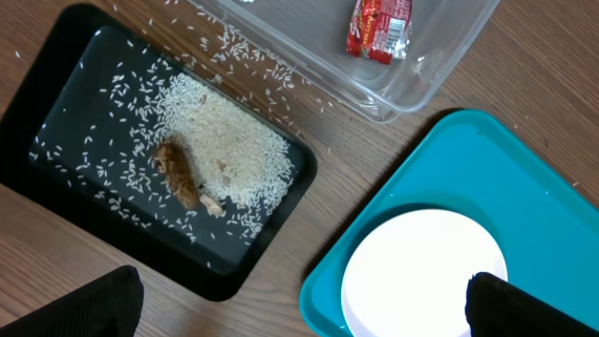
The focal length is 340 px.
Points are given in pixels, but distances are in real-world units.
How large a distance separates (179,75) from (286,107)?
11.2 centimetres

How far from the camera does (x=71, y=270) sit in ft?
1.23

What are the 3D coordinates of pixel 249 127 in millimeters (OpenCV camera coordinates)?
(-52, -42, 353)

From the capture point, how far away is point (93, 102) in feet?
1.13

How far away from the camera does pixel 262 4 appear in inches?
13.33

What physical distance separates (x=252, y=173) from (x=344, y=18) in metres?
0.18

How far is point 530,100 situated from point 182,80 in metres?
0.37

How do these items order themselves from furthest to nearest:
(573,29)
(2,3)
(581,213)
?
(581,213), (573,29), (2,3)

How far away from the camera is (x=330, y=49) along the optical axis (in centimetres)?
34.7

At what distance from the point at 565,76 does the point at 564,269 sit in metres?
0.23

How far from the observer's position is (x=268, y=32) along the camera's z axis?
0.34 meters

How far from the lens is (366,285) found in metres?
0.39

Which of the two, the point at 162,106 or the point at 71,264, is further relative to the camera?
the point at 71,264

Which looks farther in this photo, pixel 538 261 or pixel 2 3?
pixel 538 261

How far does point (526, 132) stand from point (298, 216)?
0.887 feet

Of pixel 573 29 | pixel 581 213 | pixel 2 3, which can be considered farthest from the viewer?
pixel 581 213

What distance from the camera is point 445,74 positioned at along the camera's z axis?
350 mm

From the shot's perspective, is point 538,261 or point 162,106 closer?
point 162,106

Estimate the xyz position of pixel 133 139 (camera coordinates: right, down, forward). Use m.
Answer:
(-0.170, -0.030, 0.352)

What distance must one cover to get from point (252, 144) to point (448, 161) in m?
0.21

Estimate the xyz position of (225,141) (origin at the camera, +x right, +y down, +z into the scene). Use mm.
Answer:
(-77, -28, 355)

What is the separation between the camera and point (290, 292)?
0.39m

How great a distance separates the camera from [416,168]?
370 mm
